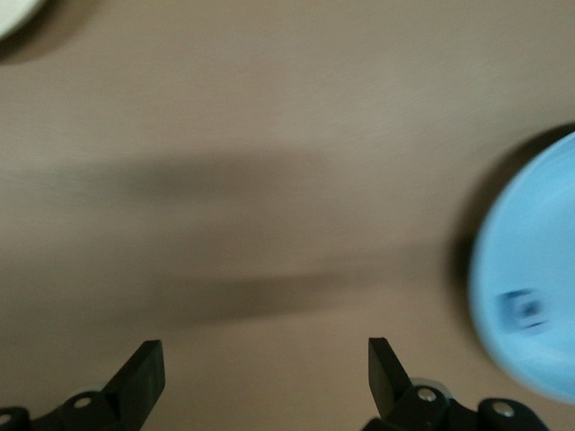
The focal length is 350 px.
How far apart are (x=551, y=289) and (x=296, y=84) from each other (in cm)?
22.7

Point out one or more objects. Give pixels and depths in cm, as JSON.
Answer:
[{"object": "blue plate", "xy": [530, 269], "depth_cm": 24.0}]

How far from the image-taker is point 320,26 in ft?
0.708

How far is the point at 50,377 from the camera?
0.871 feet

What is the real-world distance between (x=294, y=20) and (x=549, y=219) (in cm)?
21.4

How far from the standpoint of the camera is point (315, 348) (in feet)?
0.848

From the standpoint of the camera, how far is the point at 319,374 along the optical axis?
10.35 inches

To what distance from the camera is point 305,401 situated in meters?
0.267

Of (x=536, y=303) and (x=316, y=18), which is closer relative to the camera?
(x=316, y=18)

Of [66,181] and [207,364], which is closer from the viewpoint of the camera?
[66,181]

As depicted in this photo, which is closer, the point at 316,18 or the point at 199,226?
the point at 316,18

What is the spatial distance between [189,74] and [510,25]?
204mm

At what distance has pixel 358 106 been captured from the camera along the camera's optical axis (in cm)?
22.5

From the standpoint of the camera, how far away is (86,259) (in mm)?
247

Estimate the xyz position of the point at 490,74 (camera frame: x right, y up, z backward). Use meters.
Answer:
(0.129, 0.091, -0.220)

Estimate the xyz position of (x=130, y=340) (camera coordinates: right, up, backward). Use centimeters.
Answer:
(-11.9, -9.3, -25.9)

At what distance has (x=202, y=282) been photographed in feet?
0.818

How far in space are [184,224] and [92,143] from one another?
8.1 centimetres
